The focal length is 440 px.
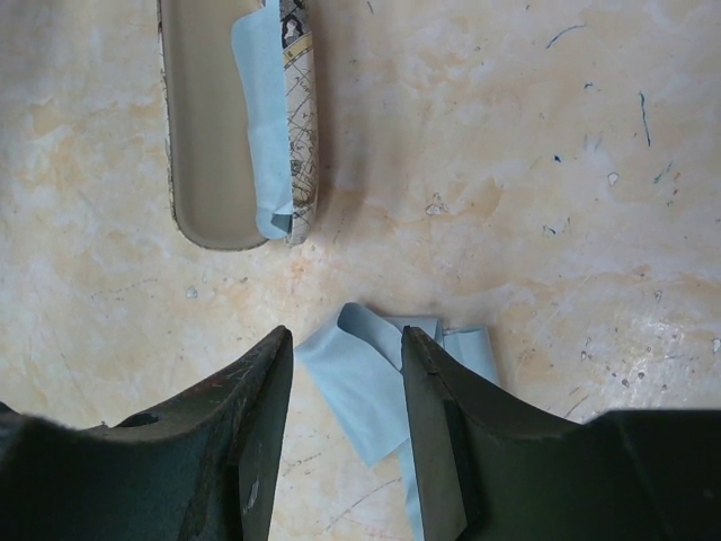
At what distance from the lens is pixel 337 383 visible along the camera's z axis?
236 mm

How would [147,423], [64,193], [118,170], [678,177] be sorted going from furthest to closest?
[64,193], [118,170], [678,177], [147,423]

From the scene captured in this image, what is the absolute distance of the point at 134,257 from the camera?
31.4 cm

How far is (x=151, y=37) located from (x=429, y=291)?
0.854 ft

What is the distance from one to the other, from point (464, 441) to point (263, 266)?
22.1cm

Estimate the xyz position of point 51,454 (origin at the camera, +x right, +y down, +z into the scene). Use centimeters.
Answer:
(-2.4, 1.4, 3.4)

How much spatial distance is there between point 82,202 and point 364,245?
0.234 m

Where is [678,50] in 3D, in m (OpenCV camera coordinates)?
(0.139, -0.098, 0.191)

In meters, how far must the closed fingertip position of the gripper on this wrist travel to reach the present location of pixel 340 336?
0.077

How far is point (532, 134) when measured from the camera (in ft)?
0.701

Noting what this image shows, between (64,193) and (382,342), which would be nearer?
(382,342)

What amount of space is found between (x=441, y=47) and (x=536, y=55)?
1.90 inches

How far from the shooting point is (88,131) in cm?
32.9

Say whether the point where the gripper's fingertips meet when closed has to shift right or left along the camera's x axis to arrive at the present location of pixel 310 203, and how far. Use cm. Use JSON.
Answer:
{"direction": "left", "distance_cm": 2.0}

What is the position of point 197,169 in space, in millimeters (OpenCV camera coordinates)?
(-89, -57, 240)

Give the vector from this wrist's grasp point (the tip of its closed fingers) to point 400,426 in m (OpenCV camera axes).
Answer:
(0.024, 0.058, 0.078)

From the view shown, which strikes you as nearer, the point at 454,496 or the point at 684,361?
the point at 454,496

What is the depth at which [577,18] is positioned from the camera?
20.5 centimetres

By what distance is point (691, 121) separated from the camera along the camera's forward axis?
189 millimetres

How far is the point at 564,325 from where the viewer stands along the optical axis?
0.211 metres

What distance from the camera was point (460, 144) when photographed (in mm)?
227

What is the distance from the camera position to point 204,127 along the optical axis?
245 millimetres

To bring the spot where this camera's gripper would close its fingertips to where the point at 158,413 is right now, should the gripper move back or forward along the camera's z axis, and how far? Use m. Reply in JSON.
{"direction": "back", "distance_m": 0.072}

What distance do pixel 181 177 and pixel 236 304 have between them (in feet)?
0.287

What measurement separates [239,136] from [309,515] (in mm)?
232

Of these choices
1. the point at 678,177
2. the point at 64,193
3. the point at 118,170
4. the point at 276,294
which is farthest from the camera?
the point at 64,193

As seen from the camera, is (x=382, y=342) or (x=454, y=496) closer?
(x=454, y=496)
